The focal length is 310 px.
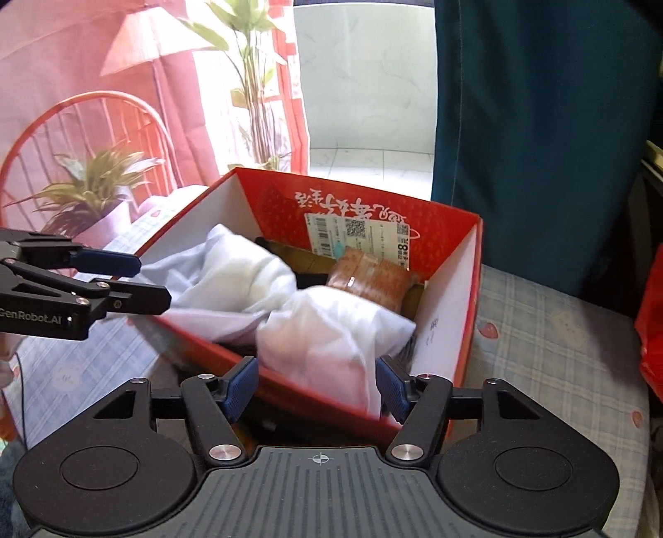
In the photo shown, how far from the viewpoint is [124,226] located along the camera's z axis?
1.811ft

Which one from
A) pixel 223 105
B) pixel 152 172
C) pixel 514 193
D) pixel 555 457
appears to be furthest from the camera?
pixel 223 105

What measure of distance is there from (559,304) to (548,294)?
2.5cm

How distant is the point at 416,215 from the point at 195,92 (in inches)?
23.13

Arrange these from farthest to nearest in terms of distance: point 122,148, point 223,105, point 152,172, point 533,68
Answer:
point 223,105 → point 152,172 → point 122,148 → point 533,68

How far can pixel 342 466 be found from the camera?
5.2 centimetres

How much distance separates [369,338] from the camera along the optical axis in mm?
225

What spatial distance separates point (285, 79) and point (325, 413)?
93.0cm

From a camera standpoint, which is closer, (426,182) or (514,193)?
(514,193)

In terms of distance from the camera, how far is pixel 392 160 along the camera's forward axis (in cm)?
176.2

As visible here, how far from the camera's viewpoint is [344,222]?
1.175 feet

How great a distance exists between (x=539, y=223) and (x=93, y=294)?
1.560 feet

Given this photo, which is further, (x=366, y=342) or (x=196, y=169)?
(x=196, y=169)

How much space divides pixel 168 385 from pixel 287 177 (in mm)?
281

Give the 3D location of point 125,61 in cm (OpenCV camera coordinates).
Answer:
(-36.3, -43.3, 37.9)

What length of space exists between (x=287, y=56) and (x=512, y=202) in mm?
778

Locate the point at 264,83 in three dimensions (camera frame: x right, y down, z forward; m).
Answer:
(-0.145, -0.577, 0.718)

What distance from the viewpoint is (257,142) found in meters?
0.808

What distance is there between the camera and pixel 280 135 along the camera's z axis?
86.5cm

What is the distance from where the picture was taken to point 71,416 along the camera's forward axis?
283 mm

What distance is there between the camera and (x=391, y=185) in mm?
1557

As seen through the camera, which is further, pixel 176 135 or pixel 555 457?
pixel 176 135

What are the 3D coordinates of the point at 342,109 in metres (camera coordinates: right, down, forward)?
(0.163, -1.158, 1.741)
